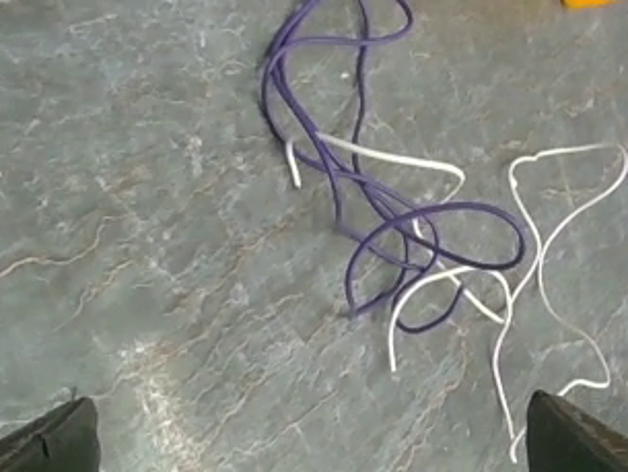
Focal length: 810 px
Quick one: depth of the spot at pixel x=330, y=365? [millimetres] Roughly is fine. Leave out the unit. 245
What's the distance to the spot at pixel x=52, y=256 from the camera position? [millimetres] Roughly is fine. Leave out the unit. 180
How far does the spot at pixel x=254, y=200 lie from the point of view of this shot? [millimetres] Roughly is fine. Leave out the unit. 230
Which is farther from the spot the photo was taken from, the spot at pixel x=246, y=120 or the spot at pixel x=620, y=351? spot at pixel x=620, y=351
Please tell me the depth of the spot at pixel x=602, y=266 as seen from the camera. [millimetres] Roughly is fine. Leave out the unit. 412
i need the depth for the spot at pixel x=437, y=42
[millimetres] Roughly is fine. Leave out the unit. 312
